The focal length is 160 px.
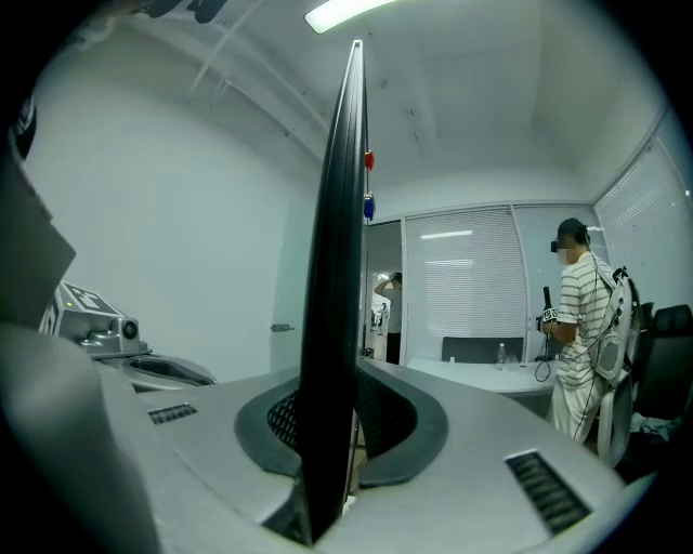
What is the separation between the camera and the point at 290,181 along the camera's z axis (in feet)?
5.89

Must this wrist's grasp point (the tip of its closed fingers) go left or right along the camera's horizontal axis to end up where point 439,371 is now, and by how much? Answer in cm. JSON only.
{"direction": "right", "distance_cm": 78.8}

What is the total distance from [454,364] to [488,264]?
1.03m

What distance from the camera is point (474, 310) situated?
1.35 metres

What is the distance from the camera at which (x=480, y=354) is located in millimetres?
1219

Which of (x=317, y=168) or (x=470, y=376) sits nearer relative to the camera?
(x=470, y=376)

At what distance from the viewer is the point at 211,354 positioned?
102.5 centimetres

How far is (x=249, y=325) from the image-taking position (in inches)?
52.38

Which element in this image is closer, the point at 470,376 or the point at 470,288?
the point at 470,376

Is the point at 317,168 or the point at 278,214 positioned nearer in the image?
the point at 278,214

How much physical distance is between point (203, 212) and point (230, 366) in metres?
1.31

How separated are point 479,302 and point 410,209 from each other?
1.29 m

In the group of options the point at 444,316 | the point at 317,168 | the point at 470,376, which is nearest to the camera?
the point at 470,376

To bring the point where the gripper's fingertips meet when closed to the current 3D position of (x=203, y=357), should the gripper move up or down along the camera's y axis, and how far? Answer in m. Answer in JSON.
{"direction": "down", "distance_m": 0.579}

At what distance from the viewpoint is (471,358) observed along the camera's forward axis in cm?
125.2

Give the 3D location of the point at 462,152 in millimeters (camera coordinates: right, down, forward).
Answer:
(1498, -1625, 1551)

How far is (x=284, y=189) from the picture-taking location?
172.2cm

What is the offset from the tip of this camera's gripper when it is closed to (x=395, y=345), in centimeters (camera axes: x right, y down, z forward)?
(54.4, 70.6, 159.0)

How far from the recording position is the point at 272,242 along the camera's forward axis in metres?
1.59

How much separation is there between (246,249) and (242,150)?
1065mm

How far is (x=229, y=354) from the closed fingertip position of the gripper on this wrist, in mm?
1558

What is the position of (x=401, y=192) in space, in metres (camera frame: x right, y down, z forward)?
(0.697, -1.101, 1.922)

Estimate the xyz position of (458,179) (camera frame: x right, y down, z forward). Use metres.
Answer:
(1.338, -1.182, 1.575)

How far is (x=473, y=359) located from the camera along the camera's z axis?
48.77 inches

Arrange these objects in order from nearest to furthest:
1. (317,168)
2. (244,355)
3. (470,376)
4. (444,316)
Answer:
(470,376), (244,355), (444,316), (317,168)

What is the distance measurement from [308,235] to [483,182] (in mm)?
2230

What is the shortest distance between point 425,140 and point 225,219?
2583 mm
